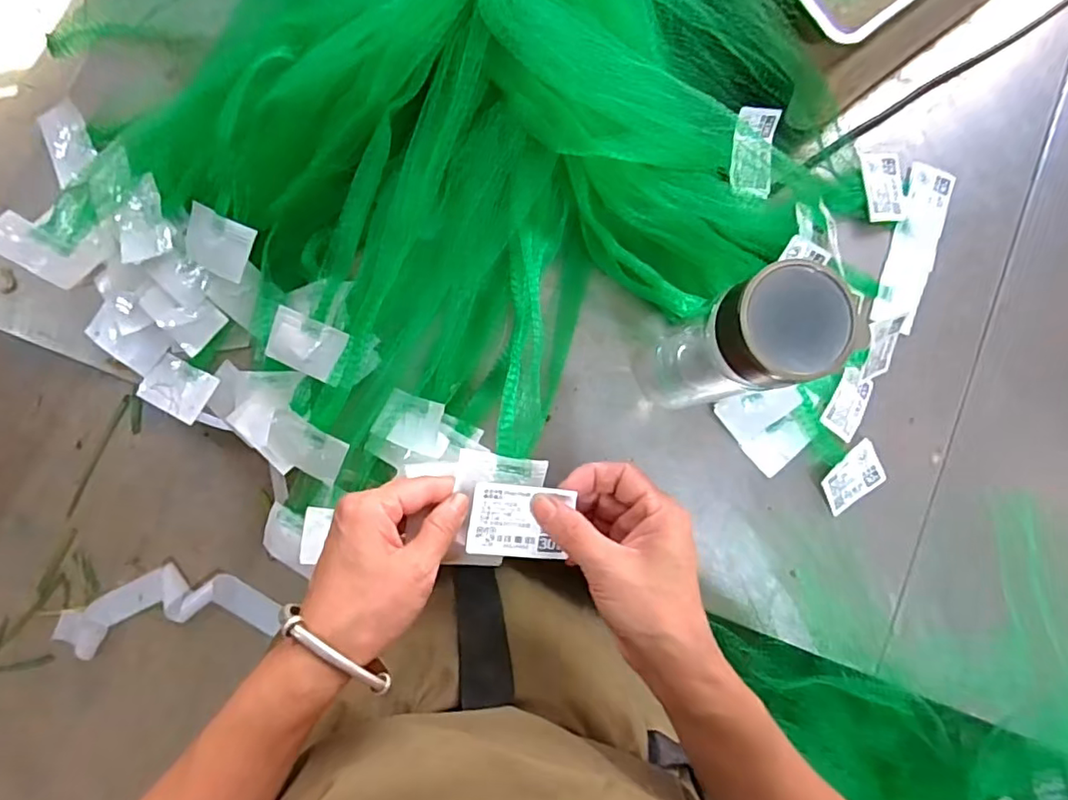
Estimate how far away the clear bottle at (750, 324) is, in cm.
39.6
